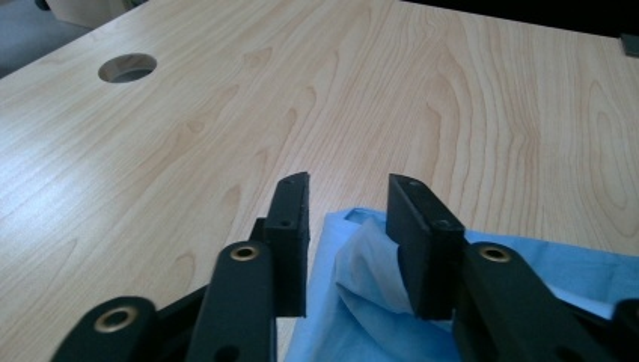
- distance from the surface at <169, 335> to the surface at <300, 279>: 3 cm
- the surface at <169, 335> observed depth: 6 cm
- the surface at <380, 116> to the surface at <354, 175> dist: 7 cm
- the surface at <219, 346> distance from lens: 5 cm
